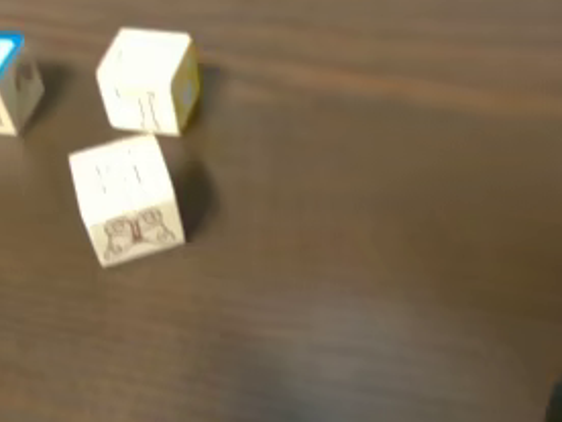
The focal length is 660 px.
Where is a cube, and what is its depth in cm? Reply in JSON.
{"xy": [149, 82], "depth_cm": 24.9}
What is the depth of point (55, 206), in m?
0.251
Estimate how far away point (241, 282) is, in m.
0.221
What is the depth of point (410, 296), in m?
0.211
